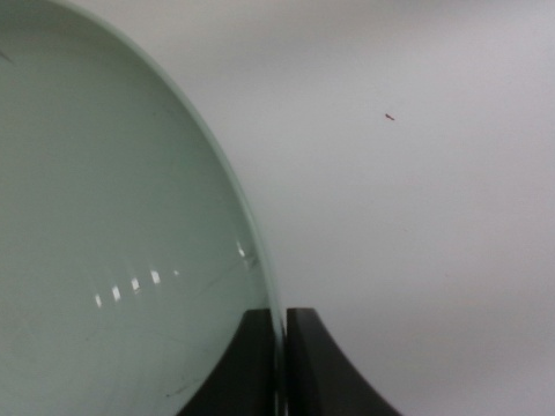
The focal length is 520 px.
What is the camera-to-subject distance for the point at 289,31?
223 mm

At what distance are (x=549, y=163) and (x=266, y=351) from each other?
17.1 centimetres

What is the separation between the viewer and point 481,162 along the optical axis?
21.8 centimetres

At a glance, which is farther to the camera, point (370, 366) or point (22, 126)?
point (370, 366)

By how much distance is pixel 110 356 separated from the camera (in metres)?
0.140

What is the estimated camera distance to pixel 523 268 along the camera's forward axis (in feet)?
0.699

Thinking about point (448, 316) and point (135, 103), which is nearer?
point (135, 103)

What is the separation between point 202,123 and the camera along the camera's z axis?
206mm

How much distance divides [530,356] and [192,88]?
0.571 feet

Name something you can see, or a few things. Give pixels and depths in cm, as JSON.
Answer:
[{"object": "mint bowl", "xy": [45, 231], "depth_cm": 14.3}]

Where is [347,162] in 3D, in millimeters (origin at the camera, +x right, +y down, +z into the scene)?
(29, -19, 220)

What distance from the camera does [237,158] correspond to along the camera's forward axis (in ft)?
0.710

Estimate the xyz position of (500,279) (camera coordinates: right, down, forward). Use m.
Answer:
(0.089, 0.028, 0.213)

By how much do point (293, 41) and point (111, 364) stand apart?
0.491 feet

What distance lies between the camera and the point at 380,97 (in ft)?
0.729

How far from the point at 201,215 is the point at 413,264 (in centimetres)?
10.9

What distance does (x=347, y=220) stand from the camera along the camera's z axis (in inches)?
8.53
